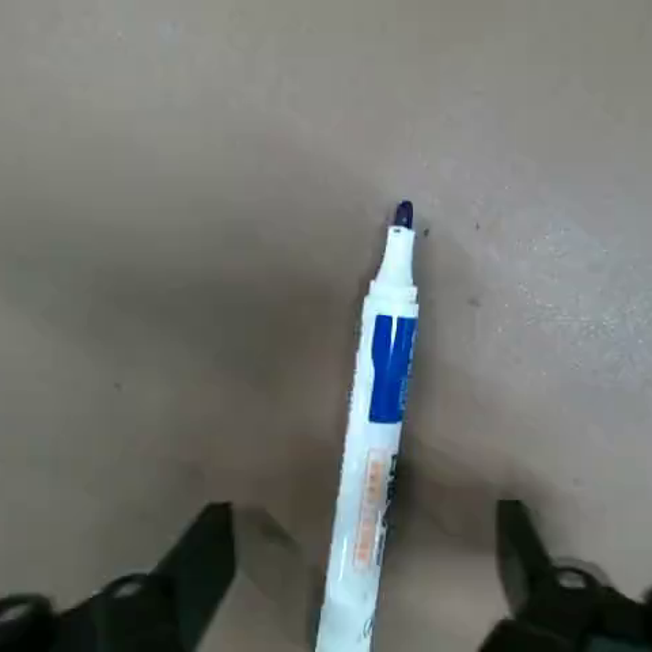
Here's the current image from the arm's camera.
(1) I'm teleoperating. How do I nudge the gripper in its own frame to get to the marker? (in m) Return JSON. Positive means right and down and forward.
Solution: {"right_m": 0.003, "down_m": -0.025, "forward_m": -0.014}
